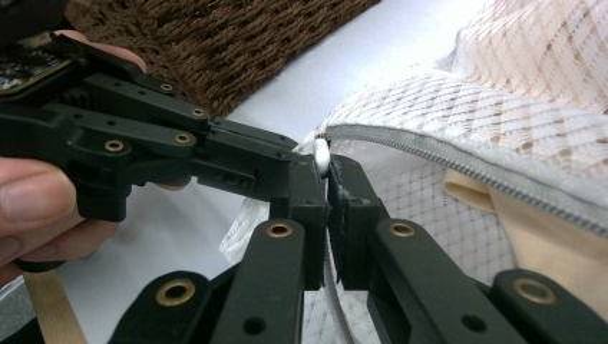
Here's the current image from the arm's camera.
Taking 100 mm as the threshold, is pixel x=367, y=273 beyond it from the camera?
no

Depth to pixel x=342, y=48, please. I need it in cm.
25.1 cm

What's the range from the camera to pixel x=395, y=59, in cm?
22.9 cm

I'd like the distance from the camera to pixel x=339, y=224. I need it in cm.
8.1 cm

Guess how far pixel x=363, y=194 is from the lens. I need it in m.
0.080 m

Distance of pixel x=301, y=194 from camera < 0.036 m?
no

